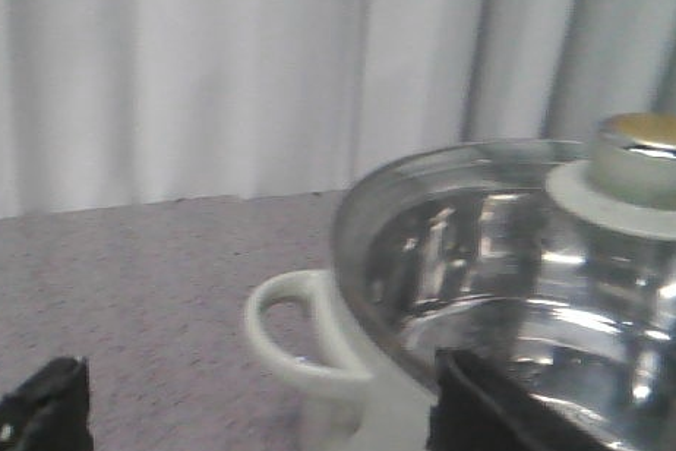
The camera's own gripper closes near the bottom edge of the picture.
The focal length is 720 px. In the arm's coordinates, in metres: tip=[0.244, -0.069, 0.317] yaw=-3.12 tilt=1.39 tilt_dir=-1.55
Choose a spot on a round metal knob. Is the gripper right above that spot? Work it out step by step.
Round metal knob: at (656, 160)
Spot straight below the gripper: below the picture
Offset right in the picture ≈ 0.151 m
Offset up in the picture ≈ 0.162 m
Picture right, in the arm's axes = (cos(yaw), sin(yaw)) = (cos(-3.12), sin(-3.12)) = (-1.000, -0.022)
Picture up, in the arm's axes = (-sin(yaw), cos(yaw)) = (0.022, -1.000)
Move = offset right × picture right + offset up × picture up = 0.151 × (-1.000, -0.022) + 0.162 × (0.022, -1.000) = (-0.147, -0.165) m
Target = tip + move = (0.244, -0.069) + (-0.147, -0.165) = (0.097, -0.234) m
Length of the move = √((-0.147)² + (-0.165)²) = 0.221 m
Lined up (within 0.02 m)? 0.221 ≥ 0.02, so no
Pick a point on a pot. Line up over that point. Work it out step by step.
Pot: at (568, 297)
Spot straight below the gripper: below the picture
Offset right in the picture ≈ 0.182 m
Offset up in the picture ≈ 0.251 m
Picture right, in the arm's axes = (cos(yaw), sin(yaw)) = (cos(-3.12), sin(-3.12)) = (-1.000, -0.022)
Picture up, in the arm's axes = (-sin(yaw), cos(yaw)) = (0.022, -1.000)
Move = offset right × picture right + offset up × picture up = 0.182 × (-1.000, -0.022) + 0.251 × (0.022, -1.000) = (-0.176, -0.255) m
Target = tip + move = (0.244, -0.069) + (-0.176, -0.255) = (0.068, -0.324) m
Length of the move = √((-0.176)² + (-0.255)²) = 0.310 m
Lined up already (within 0.02 m)? 0.310 ≥ 0.02, so no
